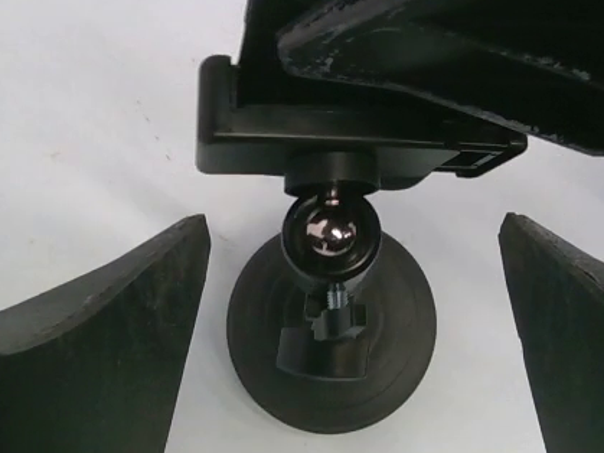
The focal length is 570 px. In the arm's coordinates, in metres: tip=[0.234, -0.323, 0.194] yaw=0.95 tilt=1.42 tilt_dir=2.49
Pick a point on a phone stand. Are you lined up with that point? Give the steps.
Phone stand: pixel (327, 345)
Where the gripper would land, going straight down: (349, 226)
Offset right in the image: about -0.001 m
Offset up in the image: about -0.026 m
Image right, in the arm's axes = (cos(yaw), sin(yaw)) = (cos(0.95), sin(0.95)) = (0.582, 0.813)
Image up, in the arm's axes = (-sin(yaw), cos(yaw)) = (-0.813, 0.582)
Move = offset right * image right + offset up * image up = -0.001 * (0.582, 0.813) + (-0.026) * (-0.813, 0.582) = (0.021, -0.016) m
Target = tip + move = (0.234, -0.323) + (0.021, -0.016) = (0.255, -0.339) m
Distance to move = sqrt(0.021^2 + (-0.016)^2) = 0.026 m
Lined up (within 0.02 m)? 0.026 >= 0.02, so no
